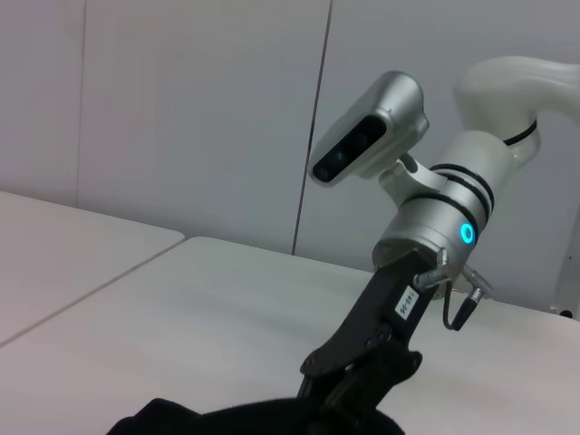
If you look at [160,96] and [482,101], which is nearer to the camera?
[482,101]

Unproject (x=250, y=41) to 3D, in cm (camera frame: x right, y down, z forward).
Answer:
(-4.9, -26.3, 81.2)

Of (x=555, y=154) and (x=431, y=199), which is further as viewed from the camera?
(x=555, y=154)

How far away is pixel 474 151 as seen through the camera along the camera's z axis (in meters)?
0.466

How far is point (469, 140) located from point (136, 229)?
1.790 ft

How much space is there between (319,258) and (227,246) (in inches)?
5.74

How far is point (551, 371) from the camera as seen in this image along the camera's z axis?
593 mm

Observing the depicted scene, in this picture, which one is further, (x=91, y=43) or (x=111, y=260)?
(x=91, y=43)

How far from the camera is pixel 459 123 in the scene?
776mm

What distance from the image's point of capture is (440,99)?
0.775 meters

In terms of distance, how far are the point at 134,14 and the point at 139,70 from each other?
8.1 centimetres

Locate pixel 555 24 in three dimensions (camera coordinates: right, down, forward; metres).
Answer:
(0.353, -0.254, 0.722)

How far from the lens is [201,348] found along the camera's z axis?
53.5cm

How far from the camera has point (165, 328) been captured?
1.855ft

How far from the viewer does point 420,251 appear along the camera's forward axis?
0.394 meters

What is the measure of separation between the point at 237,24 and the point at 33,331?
513 mm

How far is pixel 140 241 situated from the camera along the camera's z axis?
0.807 m
